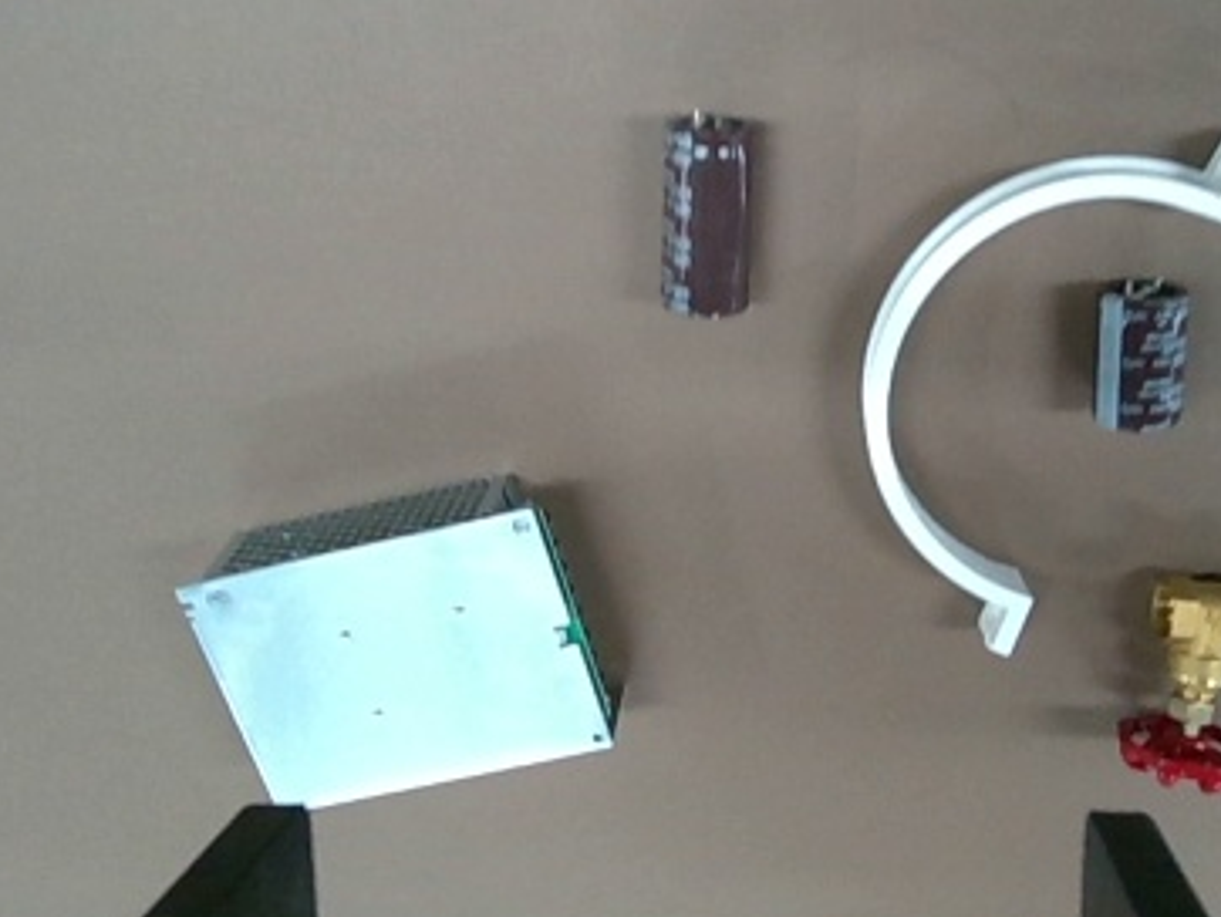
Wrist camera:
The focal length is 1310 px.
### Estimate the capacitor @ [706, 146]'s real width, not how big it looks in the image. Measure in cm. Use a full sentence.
A grasp on the capacitor @ [706, 146] requires a jaw opening of about 2.7 centimetres.

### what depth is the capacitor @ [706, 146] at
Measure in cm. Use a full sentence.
Relative to the camera, the capacitor @ [706, 146] sits at a depth of 41.0 centimetres.

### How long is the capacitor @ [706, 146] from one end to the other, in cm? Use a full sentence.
Measured end to end, the capacitor @ [706, 146] is approximately 6.3 centimetres.

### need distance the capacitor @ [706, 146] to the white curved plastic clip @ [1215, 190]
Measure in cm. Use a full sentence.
As the crow flies, the capacitor @ [706, 146] to the white curved plastic clip @ [1215, 190] is 16.4 centimetres.

